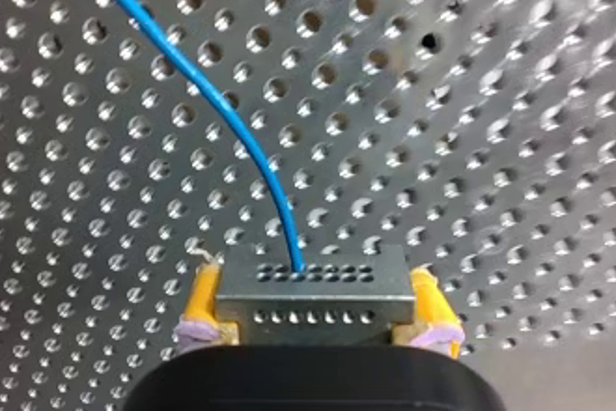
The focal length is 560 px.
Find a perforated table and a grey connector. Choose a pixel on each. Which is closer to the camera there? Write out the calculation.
Perforated table: at (518, 150), depth: about 22.1 cm
Grey connector: at (312, 286), depth: about 11.5 cm
Depths: 11.5 < 22.1
Answer: grey connector
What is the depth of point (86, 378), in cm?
30.8
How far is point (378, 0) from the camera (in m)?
0.20
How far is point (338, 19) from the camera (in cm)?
20.3
